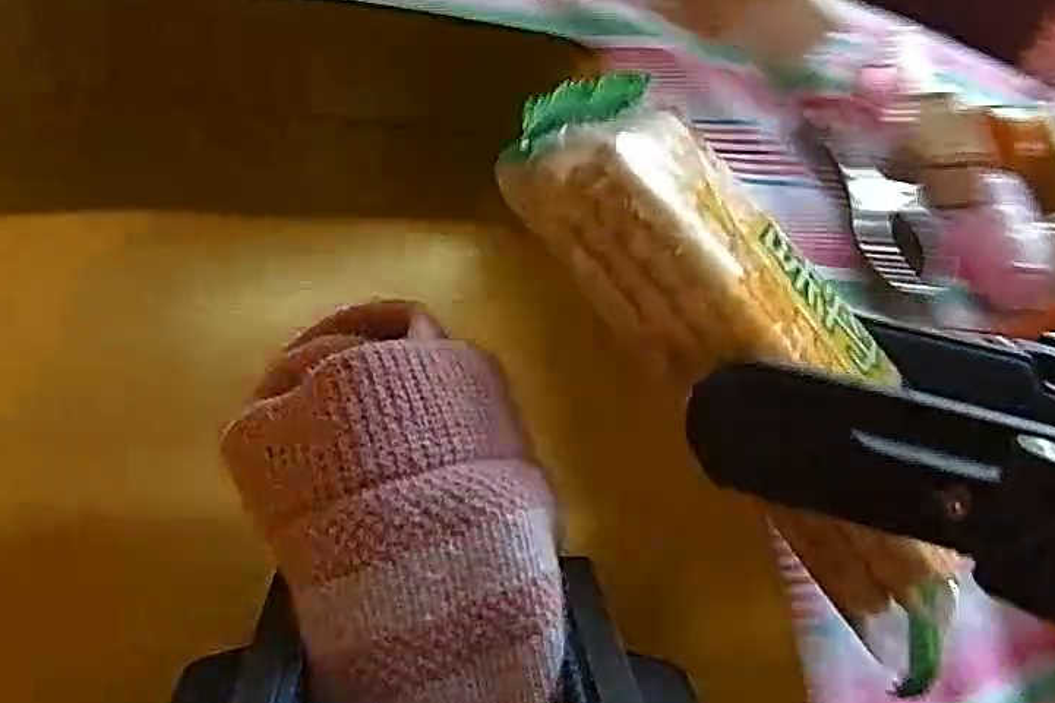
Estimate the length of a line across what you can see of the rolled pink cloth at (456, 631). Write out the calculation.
True span: about 3.1 cm
Opposite edges: (308, 669), (563, 604)
Span in the image = sqrt((563 - 308)^2 + (669 - 604)^2) = 263 px
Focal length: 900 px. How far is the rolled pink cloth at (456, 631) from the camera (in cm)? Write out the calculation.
Distance = focal length * true span / span in the image = 900 * 3.1 / 263 = 10.6 cm
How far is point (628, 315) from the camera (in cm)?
13.4
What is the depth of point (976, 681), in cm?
26.3
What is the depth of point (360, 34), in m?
0.264
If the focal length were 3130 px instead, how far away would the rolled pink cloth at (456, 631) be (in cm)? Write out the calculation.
Distance = focal length * true span / span in the image = 3130 * 3.1 / 263 = 36.9 cm
